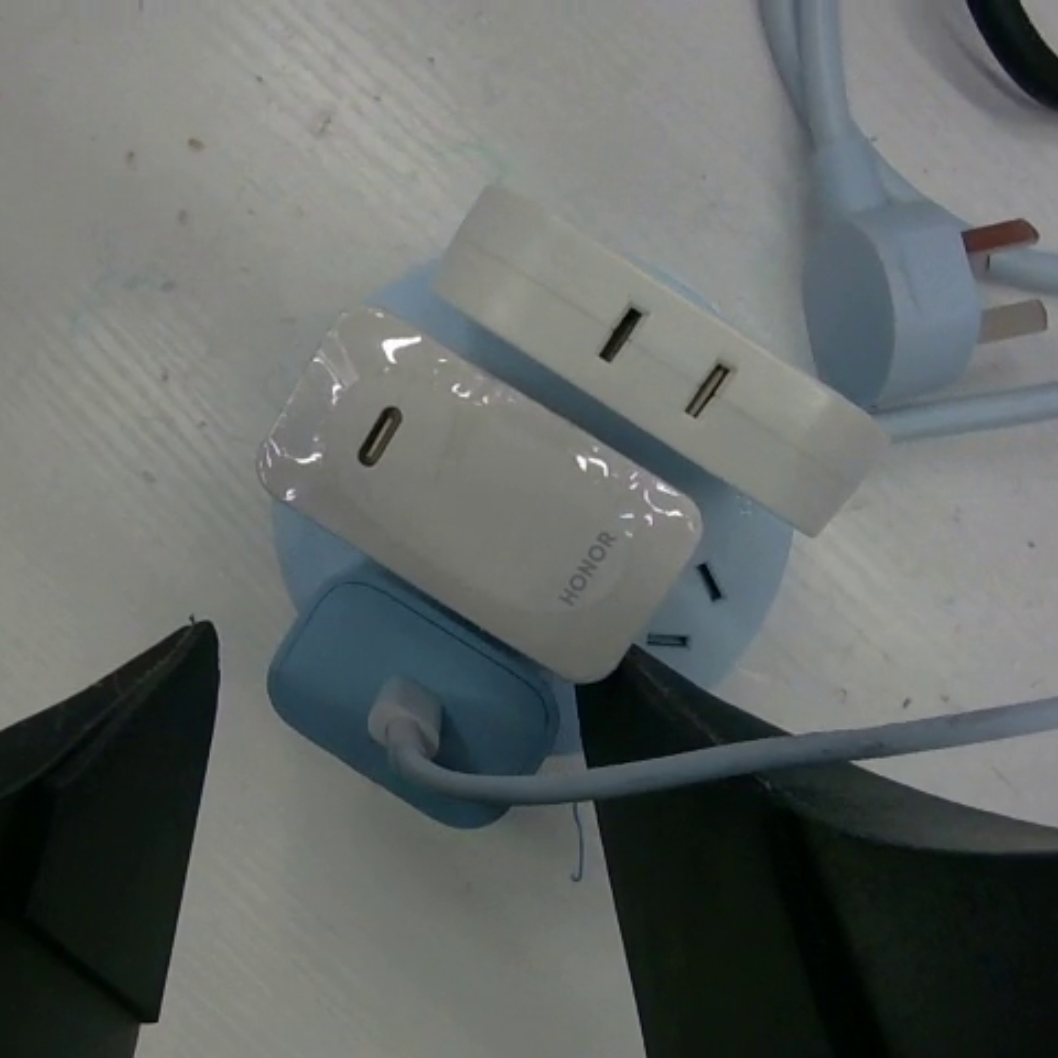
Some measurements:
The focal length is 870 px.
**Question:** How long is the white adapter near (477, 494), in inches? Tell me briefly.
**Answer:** About 2.1 inches.

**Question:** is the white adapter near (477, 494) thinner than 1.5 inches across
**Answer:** Yes

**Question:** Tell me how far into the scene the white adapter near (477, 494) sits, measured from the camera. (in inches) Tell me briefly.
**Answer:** 4.4 inches.

